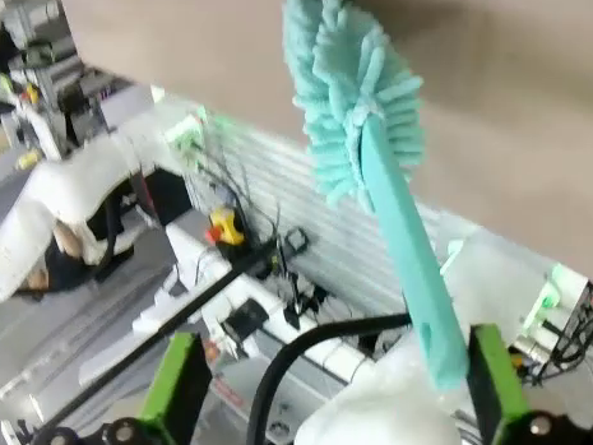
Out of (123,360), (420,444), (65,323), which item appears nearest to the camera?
(420,444)

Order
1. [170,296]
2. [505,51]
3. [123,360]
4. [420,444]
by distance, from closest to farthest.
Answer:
[505,51] → [420,444] → [123,360] → [170,296]

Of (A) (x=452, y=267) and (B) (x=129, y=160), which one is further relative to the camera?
(B) (x=129, y=160)

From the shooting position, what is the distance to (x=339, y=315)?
3.461 ft

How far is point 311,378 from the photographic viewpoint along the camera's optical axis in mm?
1150

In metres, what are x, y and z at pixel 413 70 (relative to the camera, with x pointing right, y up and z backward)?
(0.107, 0.140, -0.398)

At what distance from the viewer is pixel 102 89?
7.517 ft

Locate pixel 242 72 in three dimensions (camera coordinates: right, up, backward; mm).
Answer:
(-72, 199, -585)

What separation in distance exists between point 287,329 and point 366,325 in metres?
0.673

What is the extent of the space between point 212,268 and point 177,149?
0.347 meters

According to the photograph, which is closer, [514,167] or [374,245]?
[514,167]

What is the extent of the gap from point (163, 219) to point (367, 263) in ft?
5.939

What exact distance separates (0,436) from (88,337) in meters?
1.171

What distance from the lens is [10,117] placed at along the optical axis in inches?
105.00

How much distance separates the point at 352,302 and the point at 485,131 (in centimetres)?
67.7

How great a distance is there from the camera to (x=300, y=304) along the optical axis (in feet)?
3.330

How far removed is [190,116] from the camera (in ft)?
3.325

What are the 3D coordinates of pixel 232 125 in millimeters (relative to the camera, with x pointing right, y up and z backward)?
(-136, 205, -952)

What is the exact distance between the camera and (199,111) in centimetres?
99.6

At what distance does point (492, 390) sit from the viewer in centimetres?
10.6

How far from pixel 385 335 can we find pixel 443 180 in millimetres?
582

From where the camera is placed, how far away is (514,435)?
86 mm

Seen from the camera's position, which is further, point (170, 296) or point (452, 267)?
point (170, 296)
